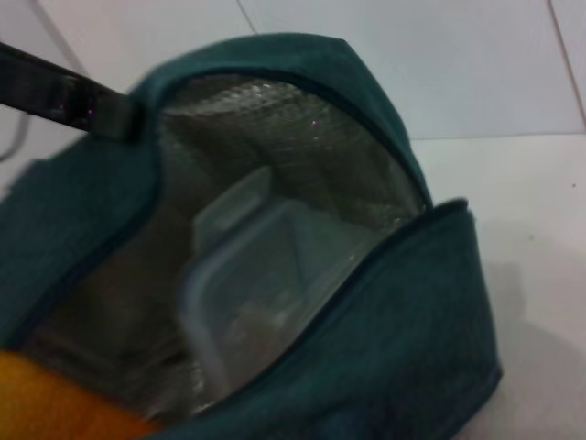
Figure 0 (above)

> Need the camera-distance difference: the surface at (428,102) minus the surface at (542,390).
10.0 inches
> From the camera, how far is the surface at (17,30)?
50.5 inches
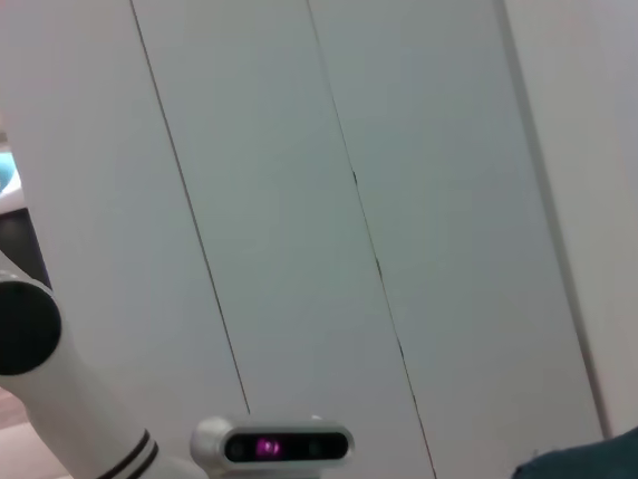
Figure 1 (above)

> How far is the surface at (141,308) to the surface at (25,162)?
16.4 inches
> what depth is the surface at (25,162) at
60.5 inches
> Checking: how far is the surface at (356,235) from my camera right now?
57.3 inches
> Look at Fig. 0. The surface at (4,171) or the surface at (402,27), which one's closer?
the surface at (402,27)
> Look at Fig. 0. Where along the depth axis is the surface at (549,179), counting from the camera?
16.0 inches
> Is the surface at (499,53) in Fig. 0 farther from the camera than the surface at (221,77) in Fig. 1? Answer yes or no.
no
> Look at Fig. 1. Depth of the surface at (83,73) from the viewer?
59.2 inches
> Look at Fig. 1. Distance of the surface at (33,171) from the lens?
60.5 inches
